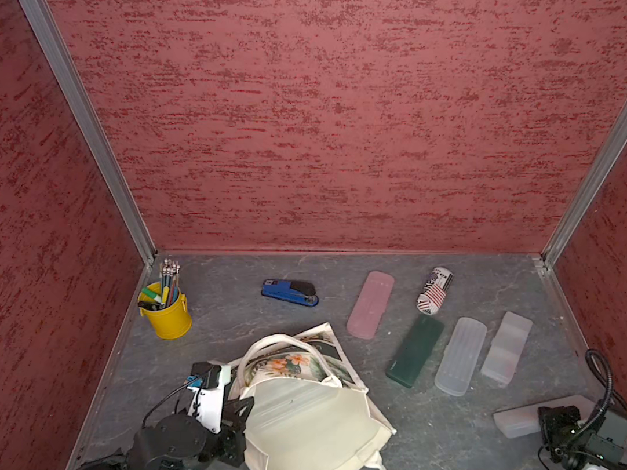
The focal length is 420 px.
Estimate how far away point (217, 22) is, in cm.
78.6
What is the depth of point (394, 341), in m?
1.05
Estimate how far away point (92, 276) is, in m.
0.98
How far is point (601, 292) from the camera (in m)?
1.05
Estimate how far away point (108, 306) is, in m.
1.06
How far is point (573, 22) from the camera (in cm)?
79.3
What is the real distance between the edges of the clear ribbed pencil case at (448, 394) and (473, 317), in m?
0.22
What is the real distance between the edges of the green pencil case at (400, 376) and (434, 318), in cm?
18.4
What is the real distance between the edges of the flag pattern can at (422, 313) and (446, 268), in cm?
15.8
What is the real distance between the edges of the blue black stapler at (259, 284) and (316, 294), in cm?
15.8
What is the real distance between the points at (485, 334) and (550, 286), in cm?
31.7
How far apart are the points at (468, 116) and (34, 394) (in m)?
1.05
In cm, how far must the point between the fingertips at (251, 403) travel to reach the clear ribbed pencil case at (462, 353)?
56.6
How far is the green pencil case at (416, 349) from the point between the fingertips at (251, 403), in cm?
49.9
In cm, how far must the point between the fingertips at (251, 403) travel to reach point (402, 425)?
39.2
